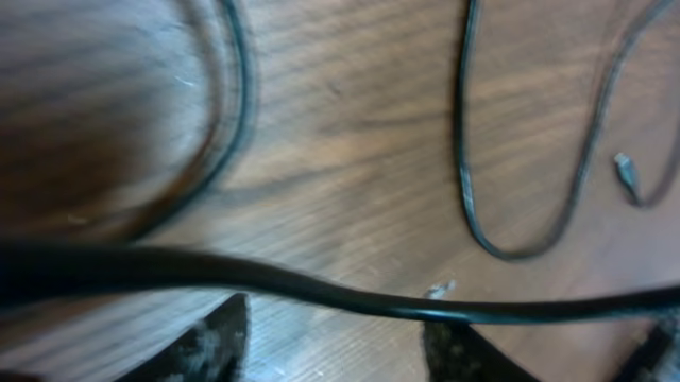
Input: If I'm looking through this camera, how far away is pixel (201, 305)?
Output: 109 millimeters
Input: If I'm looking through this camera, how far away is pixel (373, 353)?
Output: 158 millimeters
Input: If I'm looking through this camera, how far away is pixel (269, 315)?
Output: 123 millimeters
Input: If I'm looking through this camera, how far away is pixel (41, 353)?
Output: 88 millimeters
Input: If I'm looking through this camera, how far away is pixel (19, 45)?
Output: 74 millimeters
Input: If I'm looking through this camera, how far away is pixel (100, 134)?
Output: 85 millimeters
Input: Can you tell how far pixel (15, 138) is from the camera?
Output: 77 millimeters
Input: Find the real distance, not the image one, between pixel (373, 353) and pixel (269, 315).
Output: 62 millimeters
